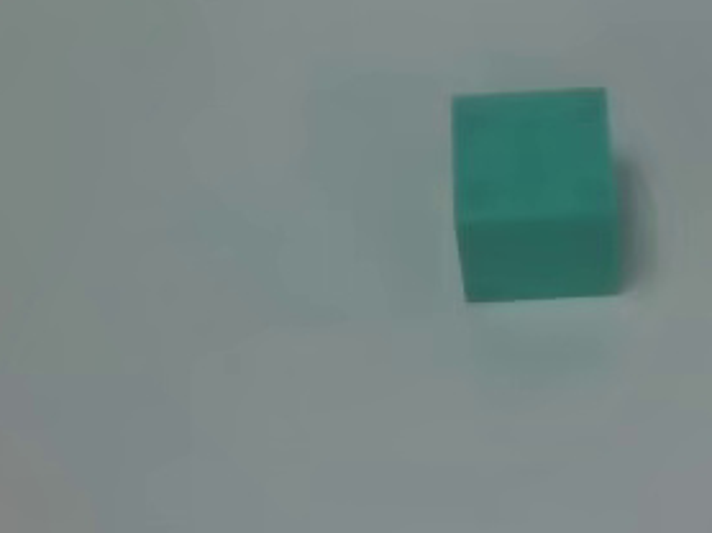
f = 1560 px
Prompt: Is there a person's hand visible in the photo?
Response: No, there isn't.

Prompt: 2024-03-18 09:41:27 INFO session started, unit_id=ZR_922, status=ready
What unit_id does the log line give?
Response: ZR_922

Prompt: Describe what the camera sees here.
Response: A single teal block rests on a plain, pale grey surface, toward the upper right of the view. The rest of the surface is empty, and the picture is somewhat blurry.

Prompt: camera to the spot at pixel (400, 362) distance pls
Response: about 41.2 centimeters

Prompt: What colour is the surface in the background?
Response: Pale grey.

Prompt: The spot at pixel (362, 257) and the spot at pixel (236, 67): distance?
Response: about 8.5 centimeters

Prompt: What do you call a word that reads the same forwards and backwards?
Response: A palindrome.

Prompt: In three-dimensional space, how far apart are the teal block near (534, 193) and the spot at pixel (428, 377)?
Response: about 5.6 centimeters

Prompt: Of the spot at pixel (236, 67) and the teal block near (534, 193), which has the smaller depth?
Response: the teal block near (534, 193)

